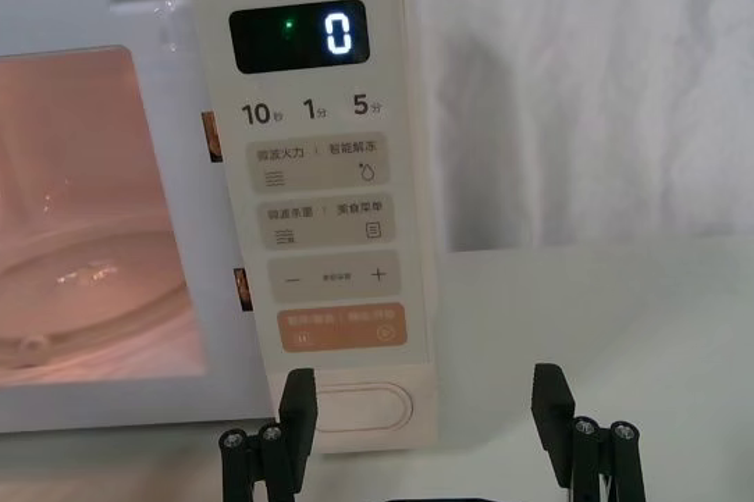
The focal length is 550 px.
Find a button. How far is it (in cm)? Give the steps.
Position in the image: (345, 274)
Edges: (271, 281), (398, 272)
Size in pixels = √((398 - 271)² + (281 - 272)²) = 127 px
Real size ≈ 5.7 cm
Distance = focal length × real size / size in pixels = 550 × 5.7 / 127 = 24.7 cm
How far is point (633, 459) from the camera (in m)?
0.138
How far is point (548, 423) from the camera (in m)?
0.153
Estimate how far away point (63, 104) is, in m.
0.513
